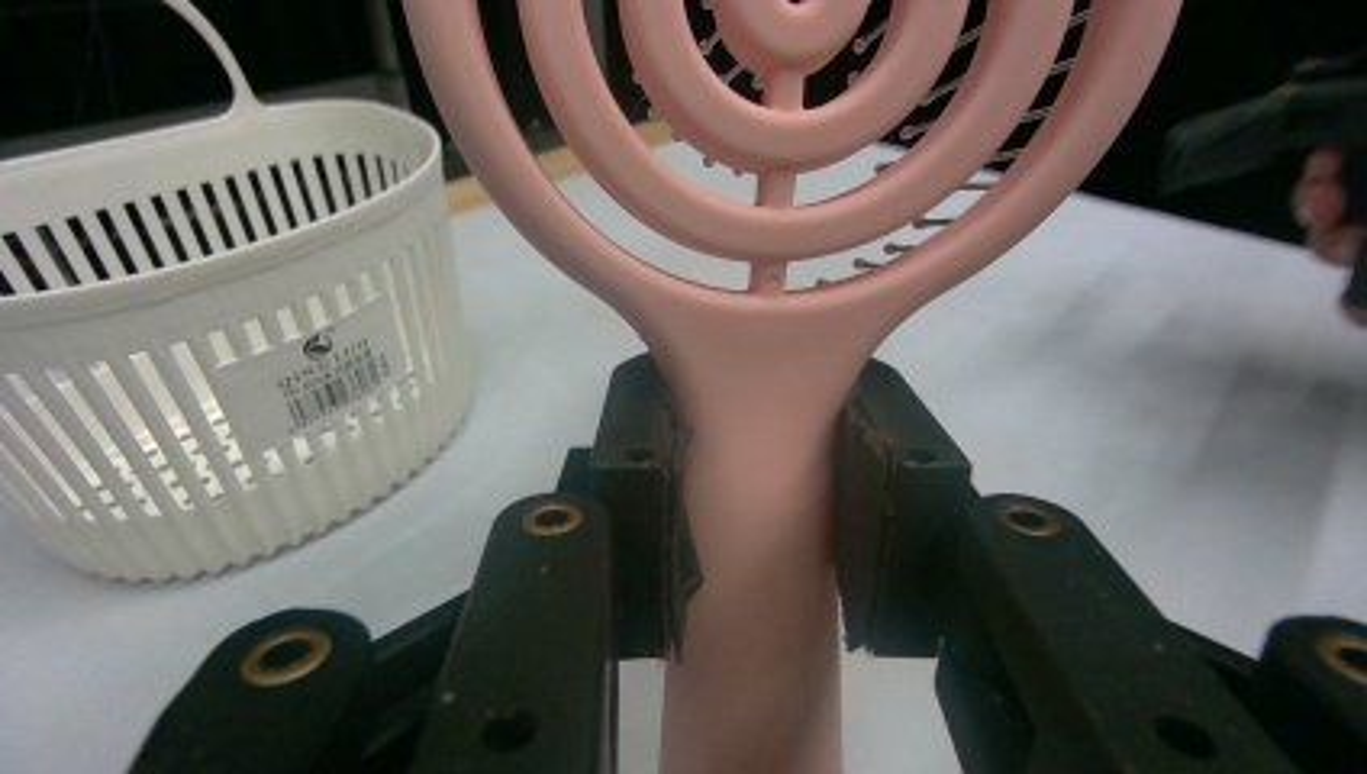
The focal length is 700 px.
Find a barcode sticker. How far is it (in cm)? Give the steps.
Pixel: (301, 382)
Endpoints: (226, 416), (398, 341)
Size in pixels = sqrt((398 - 226)^2 + (416 - 341)^2) = 188 px
True size: about 4.9 cm
Distance = focal length * true size / size in pixels = 700 * 4.9 / 188 = 18.2 cm
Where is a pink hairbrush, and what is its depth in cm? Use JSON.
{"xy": [762, 349], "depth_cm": 8.4}
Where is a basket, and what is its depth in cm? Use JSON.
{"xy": [233, 356], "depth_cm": 17.7}
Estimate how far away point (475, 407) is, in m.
0.28
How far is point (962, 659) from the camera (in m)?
0.07
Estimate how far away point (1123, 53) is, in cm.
6.9
